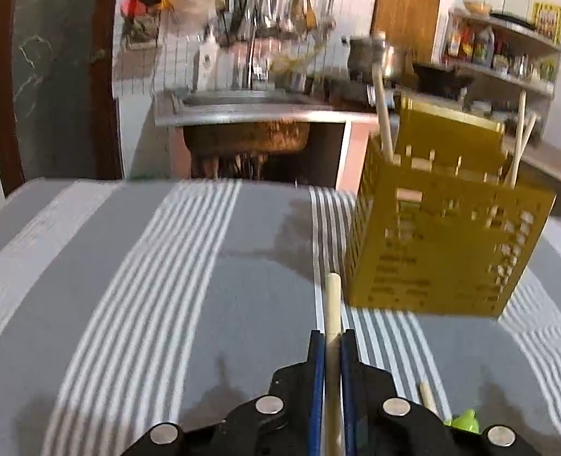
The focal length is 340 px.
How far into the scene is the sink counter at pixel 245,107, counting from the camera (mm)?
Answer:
~1000 millimeters
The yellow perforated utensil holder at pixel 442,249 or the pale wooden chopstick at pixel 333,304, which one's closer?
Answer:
the pale wooden chopstick
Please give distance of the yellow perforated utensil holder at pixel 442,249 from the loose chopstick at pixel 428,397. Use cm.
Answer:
~11.2 centimeters
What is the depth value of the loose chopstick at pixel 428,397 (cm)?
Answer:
~18.8 centimeters
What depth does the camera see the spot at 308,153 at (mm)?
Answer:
~1316 millimeters
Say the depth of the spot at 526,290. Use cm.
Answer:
~29.3 centimeters
